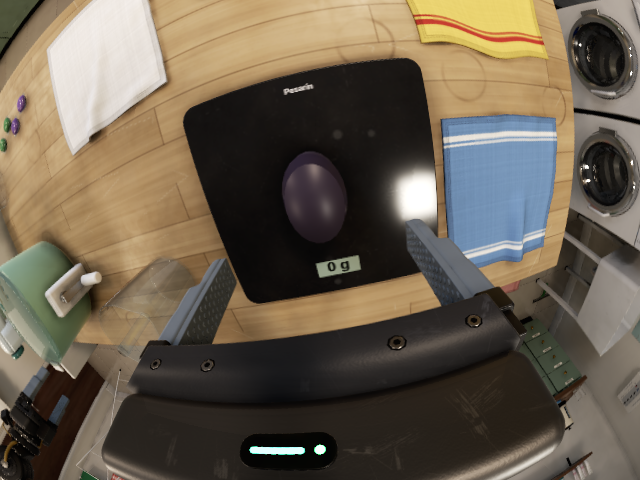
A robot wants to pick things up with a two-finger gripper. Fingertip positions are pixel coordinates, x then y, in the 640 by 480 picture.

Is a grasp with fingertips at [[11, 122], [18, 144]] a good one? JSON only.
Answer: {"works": false, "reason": "misses"}

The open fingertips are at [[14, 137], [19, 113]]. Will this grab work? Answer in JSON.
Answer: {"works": true}

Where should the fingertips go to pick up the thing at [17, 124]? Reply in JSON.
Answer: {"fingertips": [[17, 114], [17, 139]]}

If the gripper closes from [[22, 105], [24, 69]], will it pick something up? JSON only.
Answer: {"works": false, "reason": "finger_hits_object"}

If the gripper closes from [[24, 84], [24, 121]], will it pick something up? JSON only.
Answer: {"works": true}

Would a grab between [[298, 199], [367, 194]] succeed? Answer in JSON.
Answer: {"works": false, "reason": "finger_hits_object"}

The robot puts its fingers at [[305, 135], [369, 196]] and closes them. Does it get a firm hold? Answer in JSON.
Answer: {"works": false, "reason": "slips"}

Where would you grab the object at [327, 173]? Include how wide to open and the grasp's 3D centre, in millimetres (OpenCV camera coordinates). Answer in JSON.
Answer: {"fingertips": [[276, 197], [353, 194]], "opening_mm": 78, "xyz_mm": [-5, -45, 254]}

